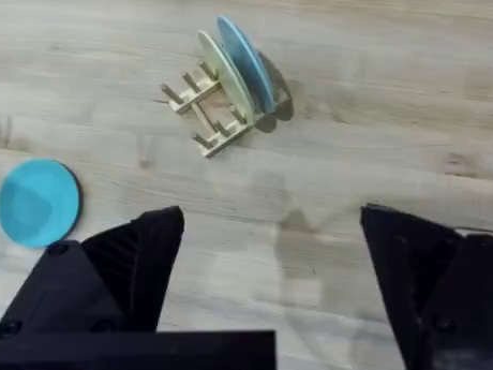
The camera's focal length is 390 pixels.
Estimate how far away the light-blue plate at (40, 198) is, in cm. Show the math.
True size: about 11.4 cm
Opposite edges: (38, 160), (38, 247)
Size in the image = 247 - 160 = 87 px
Depth = focal length * true size / size in the image = 390 * 11.4 / 87 = 51.1 cm
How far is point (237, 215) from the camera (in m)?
0.48
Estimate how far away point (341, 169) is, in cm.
46.9
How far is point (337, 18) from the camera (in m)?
0.49
